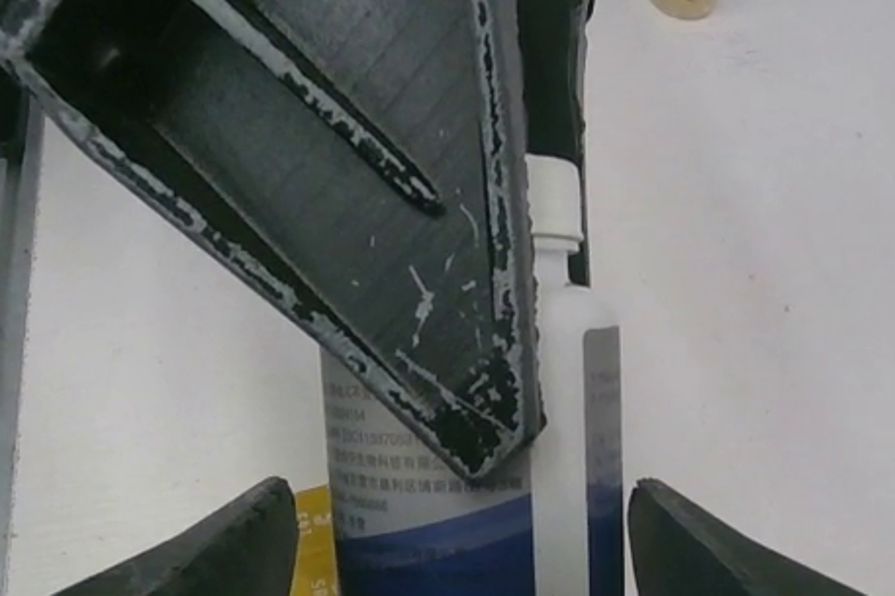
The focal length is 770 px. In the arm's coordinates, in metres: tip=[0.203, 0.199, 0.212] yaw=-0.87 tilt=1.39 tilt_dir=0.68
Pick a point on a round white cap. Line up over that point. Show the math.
Round white cap: at (553, 175)
Spot straight below the gripper: (463, 495)
Error right in the picture ≈ 0.009 m
Error up in the picture ≈ 0.032 m
Picture right, in the arm's axes = (cos(yaw), sin(yaw)) = (cos(-0.87), sin(-0.87)) = (0.645, -0.764)
Picture up, in the arm's axes = (-sin(yaw), cos(yaw)) = (0.764, 0.645)
Move = error right × picture right + error up × picture up = 0.009 × (0.645, -0.764) + 0.032 × (0.764, 0.645) = (0.030, 0.014) m
Target = tip + move = (0.203, 0.199) + (0.030, 0.014) = (0.233, 0.213) m
Distance to move = √(0.030² + 0.014²) = 0.033 m
Lined up already (within 0.02 m)? 0.033 ≥ 0.02, so no
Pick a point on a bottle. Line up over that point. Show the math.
Bottle: at (482, 595)
Spot straight below the gripper: (463, 495)
Error right in the picture ≈ 0.000 m
Error up in the picture ≈ -0.028 m
Picture right, in the arm's axes = (cos(yaw), sin(yaw)) = (cos(-0.87), sin(-0.87)) = (0.645, -0.764)
Picture up, in the arm's axes = (-sin(yaw), cos(yaw)) = (0.764, 0.645)
Move = error right × picture right + error up × picture up = 0.000 × (0.645, -0.764) + (-0.028) × (0.764, 0.645) = (-0.021, -0.018) m
Target = tip + move = (0.203, 0.199) + (-0.021, -0.018) = (0.182, 0.181) m
Distance to move = √((-0.021)² + (-0.018)²) = 0.028 m
Lined up already (within 0.02 m)? 0.028 ≥ 0.02, so no
